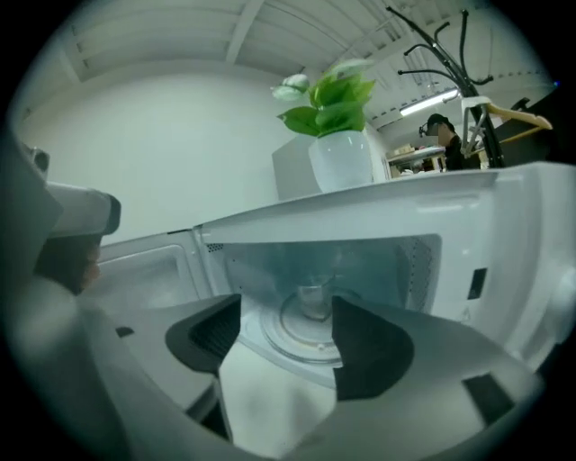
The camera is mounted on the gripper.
Q1. Has the surface at (188,267) got more than 9.3 cm of space between it and the camera?
A1. Yes.

Q2. What's the depth to the surface at (327,156)? [centimetres]
A2. 15.8

Q3. Depth estimate for the surface at (350,141), please. [centimetres]
A3. 13.9

Q4. Looking at this photo, is the surface at (256,221) or the surface at (217,121) farther from where the picture was taken?
A4. surface at (217,121)

Q5. Guess how far the surface at (267,122) is from the lens. [centimetres]
A5. 101.5

Q6. Give the depth of the surface at (282,220) relative to the camera. [centimetres]
A6. 10.2

